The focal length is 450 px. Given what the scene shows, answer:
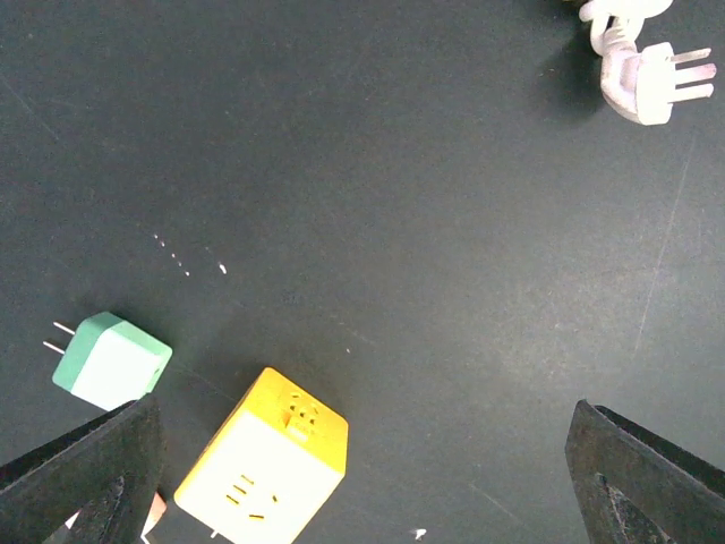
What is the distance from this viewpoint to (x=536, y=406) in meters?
0.263

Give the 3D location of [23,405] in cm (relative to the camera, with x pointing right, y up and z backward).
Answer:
(-20.3, -7.7, -26.1)

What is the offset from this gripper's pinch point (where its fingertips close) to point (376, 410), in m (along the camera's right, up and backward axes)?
(0.007, -0.047, -0.167)

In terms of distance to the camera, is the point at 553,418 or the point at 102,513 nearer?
the point at 102,513

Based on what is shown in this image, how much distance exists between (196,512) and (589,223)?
0.829 ft

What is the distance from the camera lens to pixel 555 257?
251 millimetres

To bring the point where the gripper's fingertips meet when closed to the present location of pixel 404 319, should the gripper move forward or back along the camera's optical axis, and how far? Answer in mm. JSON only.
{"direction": "forward", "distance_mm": 160}

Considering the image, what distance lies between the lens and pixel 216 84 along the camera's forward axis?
23.8 centimetres

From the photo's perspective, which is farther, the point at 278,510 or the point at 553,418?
the point at 553,418

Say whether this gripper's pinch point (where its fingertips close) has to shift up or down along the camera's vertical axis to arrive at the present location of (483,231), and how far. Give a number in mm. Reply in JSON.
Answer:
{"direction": "up", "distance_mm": 58}

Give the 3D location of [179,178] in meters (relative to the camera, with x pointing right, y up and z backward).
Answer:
(-0.102, 0.054, -0.244)

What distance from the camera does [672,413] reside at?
26.4 cm

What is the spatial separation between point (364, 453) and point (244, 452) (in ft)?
0.290

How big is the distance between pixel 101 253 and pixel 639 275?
30.7 cm

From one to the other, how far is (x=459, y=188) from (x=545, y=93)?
6.9cm

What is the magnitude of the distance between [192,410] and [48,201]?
5.66 inches

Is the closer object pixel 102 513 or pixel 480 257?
pixel 102 513

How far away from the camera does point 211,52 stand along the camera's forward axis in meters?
0.236

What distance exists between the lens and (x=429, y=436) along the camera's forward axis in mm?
265

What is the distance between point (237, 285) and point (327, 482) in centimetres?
11.6

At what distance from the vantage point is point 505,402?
262mm

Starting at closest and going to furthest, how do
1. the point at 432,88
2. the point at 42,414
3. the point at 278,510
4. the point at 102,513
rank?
the point at 102,513 → the point at 278,510 → the point at 432,88 → the point at 42,414

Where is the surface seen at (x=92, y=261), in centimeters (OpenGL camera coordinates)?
(-15.4, 0.8, -25.0)

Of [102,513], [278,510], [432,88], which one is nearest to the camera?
[102,513]

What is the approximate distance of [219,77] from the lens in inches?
9.34

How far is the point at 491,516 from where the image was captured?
27.2 centimetres

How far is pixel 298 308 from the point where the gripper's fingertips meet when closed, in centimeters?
16.4
